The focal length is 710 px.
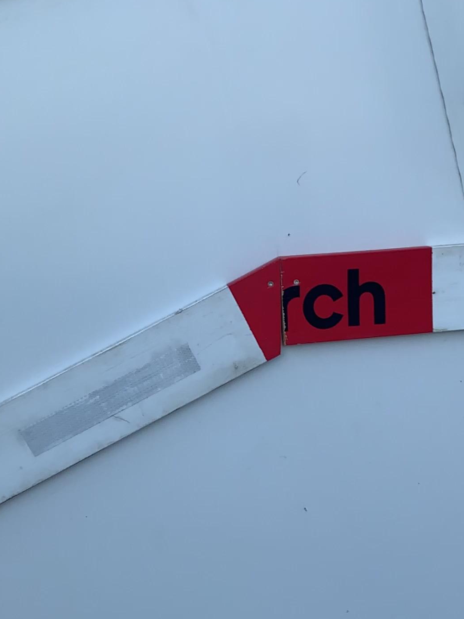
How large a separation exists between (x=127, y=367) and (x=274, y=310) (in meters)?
0.26

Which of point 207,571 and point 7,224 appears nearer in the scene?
point 7,224

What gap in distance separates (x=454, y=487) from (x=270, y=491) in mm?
337

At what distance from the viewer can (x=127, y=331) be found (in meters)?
1.17

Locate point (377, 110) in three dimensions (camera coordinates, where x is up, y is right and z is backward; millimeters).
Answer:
(324, 237, -1144)

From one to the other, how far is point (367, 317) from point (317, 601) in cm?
53

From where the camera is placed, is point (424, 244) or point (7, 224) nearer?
point (7, 224)

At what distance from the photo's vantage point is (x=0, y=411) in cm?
115

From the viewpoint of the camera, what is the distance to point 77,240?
113 cm

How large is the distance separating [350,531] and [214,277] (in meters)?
0.52

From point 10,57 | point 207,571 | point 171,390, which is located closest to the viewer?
point 10,57

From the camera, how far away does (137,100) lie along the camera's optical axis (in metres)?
1.10

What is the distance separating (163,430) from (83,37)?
0.64 metres

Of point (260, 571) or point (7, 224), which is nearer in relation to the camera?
point (7, 224)

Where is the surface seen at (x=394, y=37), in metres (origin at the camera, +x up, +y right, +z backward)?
(0.44, 0.26, -1.13)

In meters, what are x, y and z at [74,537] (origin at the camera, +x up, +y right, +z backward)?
(-0.38, -0.27, -1.21)

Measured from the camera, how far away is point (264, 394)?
47.4 inches

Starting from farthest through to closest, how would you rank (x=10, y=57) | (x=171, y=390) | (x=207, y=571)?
(x=207, y=571) → (x=171, y=390) → (x=10, y=57)

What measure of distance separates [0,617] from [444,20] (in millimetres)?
1247

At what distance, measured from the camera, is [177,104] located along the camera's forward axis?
3.63 feet

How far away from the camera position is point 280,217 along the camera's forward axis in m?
1.16

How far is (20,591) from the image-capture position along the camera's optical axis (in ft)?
4.04

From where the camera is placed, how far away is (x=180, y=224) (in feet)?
3.75
